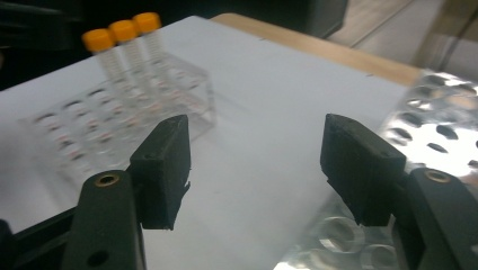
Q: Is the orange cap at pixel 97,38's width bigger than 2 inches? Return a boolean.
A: false
